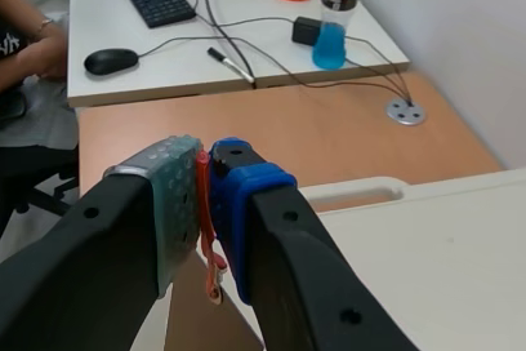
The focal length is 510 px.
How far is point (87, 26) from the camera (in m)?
1.09
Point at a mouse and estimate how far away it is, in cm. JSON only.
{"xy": [106, 61], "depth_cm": 96.8}
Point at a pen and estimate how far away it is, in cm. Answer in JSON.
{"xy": [214, 52], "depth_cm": 103.5}
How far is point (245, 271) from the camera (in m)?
0.10
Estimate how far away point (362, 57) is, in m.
1.06
